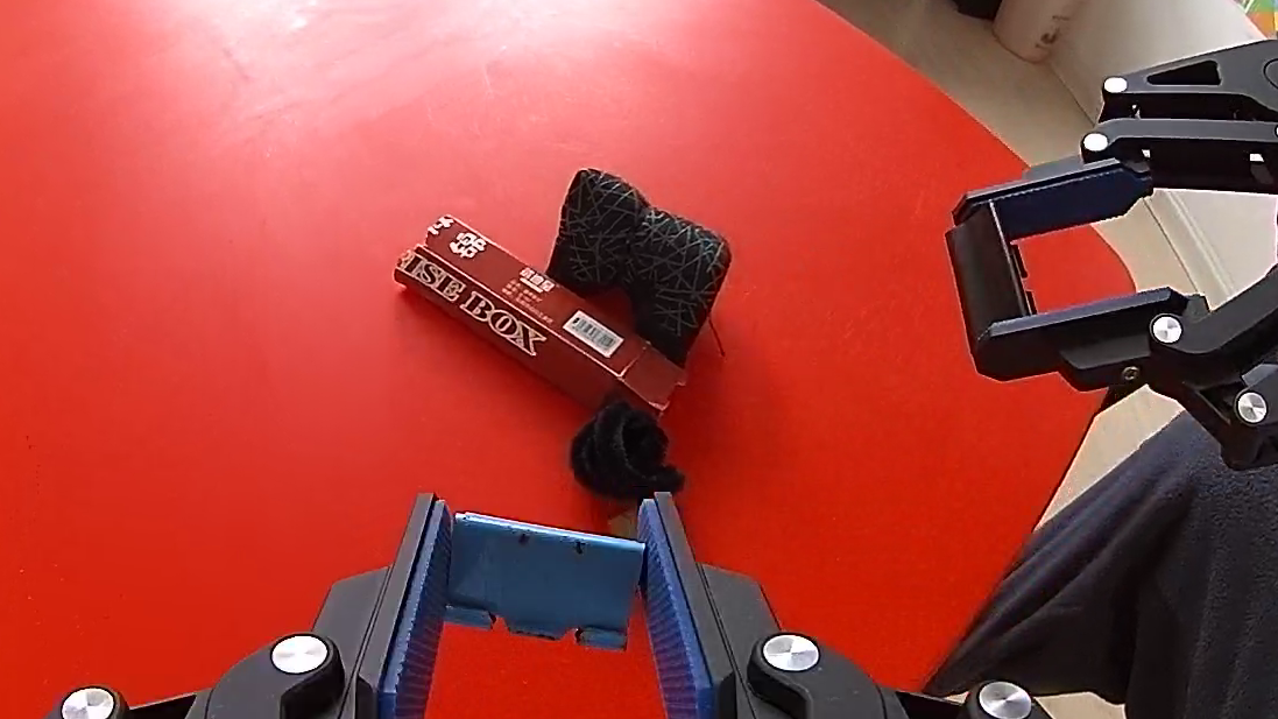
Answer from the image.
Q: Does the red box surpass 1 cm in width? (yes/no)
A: yes
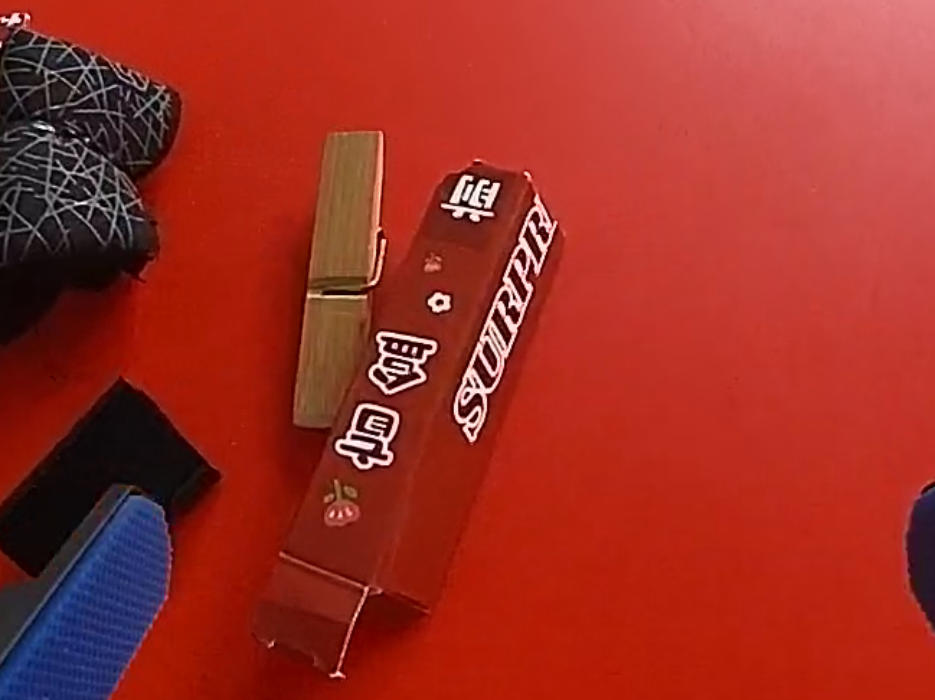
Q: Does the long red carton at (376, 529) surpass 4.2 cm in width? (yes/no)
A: no
